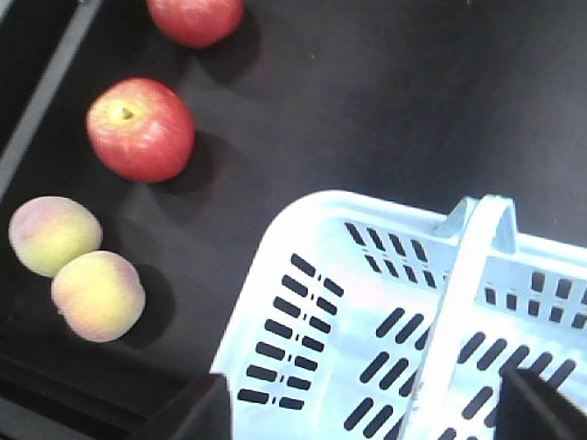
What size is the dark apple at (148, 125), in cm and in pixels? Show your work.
Actual size ≈ 9.3 cm
Edge pixels: (108, 166), (178, 96)
Size in the image = √((178 - 108)² + (166 - 96)²) = 99 px
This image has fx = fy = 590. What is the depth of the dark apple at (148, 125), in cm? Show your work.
Distance = focal length × actual size / size in the image = 590 × 9.3 / 99 = 55.4 cm
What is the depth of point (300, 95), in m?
0.604
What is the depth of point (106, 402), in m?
0.549
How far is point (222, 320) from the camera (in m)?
0.553
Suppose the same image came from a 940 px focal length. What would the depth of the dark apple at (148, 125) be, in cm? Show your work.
Distance = focal length × actual size / size in the image = 940 × 9.3 / 99 = 88.3 cm
